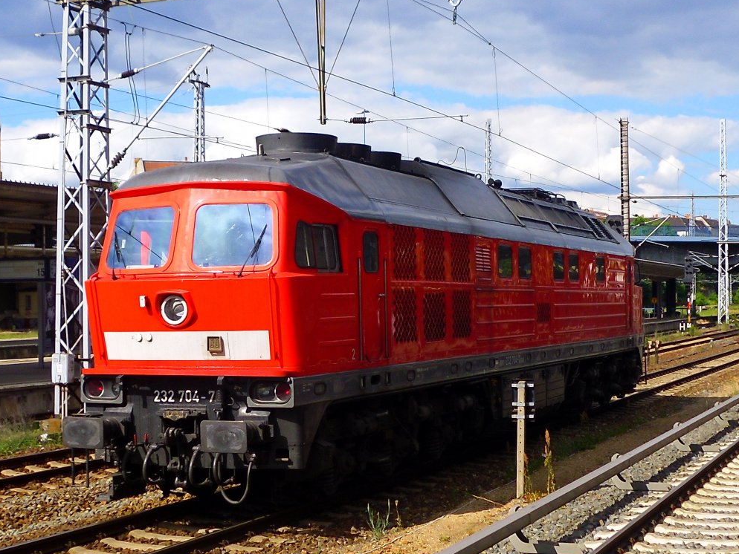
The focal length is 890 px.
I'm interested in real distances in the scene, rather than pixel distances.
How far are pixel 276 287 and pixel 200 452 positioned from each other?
181 cm

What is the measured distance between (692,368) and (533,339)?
1621cm

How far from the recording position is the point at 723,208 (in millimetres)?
48040

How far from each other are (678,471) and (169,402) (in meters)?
6.51

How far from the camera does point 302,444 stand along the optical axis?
28.2ft

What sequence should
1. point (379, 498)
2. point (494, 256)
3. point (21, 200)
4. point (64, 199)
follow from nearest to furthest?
point (379, 498) < point (494, 256) < point (64, 199) < point (21, 200)

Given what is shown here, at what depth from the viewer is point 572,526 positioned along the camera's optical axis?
8.42m

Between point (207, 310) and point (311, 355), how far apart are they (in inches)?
45.0

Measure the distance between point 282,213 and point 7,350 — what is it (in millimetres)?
27755

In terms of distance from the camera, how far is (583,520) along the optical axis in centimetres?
865

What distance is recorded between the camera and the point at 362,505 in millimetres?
10184

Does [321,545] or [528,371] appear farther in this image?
[528,371]

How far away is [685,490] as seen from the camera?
32.4ft

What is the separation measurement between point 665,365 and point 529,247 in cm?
1731

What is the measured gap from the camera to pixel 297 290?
28.2ft

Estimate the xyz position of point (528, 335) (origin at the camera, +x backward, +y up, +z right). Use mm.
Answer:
(-13761, -906, 2463)

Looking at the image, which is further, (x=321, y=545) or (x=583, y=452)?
(x=583, y=452)

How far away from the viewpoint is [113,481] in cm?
948

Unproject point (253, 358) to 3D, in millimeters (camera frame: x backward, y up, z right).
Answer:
(-8668, -795, -1136)

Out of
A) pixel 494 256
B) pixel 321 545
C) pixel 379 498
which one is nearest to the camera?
pixel 321 545

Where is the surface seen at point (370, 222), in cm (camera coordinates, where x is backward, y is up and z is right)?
(-976, 60, 1)

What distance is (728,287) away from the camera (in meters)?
57.9

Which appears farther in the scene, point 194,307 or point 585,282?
point 585,282
